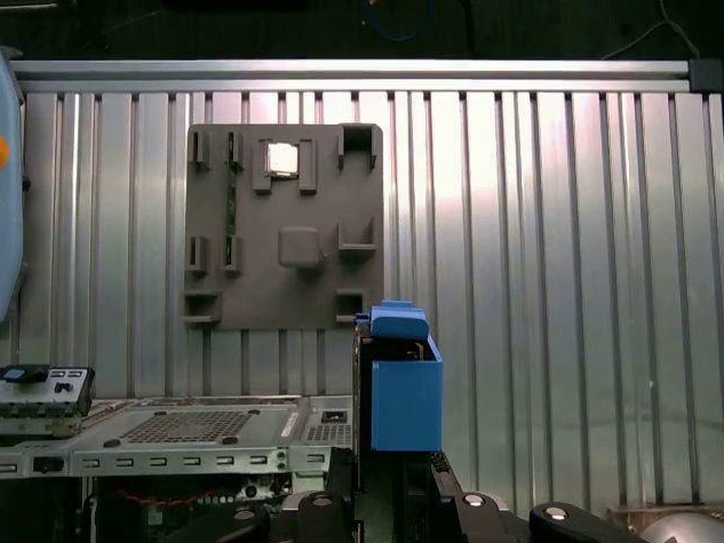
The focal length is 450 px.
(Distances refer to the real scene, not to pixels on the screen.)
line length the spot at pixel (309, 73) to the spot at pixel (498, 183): 9 inches
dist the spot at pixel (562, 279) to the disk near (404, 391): 16 inches
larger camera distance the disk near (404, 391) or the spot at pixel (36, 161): the spot at pixel (36, 161)
